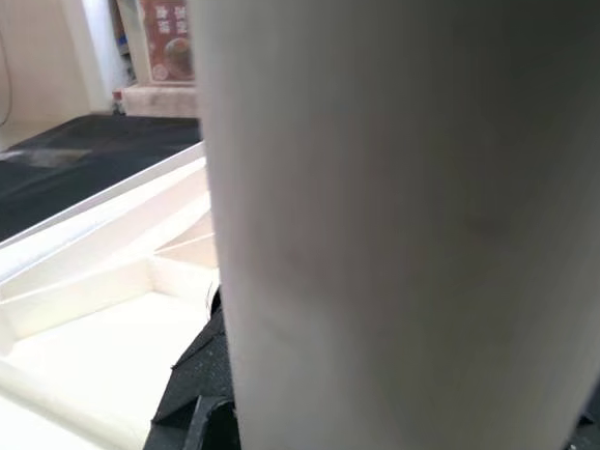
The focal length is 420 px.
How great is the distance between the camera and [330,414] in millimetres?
60

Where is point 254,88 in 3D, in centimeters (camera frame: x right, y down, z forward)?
(-0.5, -1.5, 4.7)

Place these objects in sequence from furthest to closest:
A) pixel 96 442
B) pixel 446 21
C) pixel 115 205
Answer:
pixel 115 205
pixel 96 442
pixel 446 21

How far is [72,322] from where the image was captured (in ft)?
0.969

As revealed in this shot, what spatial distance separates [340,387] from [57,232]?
36.6 centimetres

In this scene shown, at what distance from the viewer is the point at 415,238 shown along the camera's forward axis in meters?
0.046

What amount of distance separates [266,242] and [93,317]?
0.959 feet

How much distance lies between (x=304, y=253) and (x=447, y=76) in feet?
0.083

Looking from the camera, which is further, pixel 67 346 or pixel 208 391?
pixel 67 346

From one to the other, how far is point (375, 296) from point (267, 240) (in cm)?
1.5

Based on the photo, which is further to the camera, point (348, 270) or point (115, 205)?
point (115, 205)

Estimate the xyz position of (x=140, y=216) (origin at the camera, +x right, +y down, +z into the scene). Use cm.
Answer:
(-14.6, -0.8, 38.9)

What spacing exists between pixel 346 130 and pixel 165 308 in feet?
0.974

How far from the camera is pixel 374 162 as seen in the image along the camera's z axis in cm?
4.5

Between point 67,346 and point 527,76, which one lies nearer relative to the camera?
point 527,76

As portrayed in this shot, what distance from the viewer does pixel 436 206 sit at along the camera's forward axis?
0.045 metres

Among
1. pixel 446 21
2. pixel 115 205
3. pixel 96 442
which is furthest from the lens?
pixel 115 205

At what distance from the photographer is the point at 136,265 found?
0.331m

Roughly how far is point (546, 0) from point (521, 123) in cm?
1.1

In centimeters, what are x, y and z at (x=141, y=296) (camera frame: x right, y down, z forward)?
(-12.2, 5.5, 32.6)

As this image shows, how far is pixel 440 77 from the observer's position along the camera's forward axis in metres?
0.041

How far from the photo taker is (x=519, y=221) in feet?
0.144

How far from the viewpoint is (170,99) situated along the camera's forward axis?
3.287 ft
